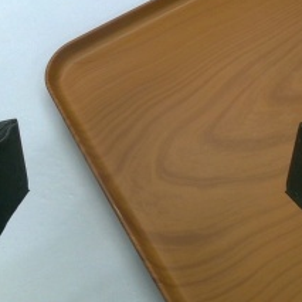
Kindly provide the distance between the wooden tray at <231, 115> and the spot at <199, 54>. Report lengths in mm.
58mm.
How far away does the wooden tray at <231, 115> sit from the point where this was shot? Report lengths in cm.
21cm.
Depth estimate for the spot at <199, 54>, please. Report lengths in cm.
23cm.
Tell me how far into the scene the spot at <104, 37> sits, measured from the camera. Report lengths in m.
0.24m.
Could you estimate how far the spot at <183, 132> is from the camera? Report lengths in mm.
207mm.
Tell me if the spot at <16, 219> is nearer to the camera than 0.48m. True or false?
True.
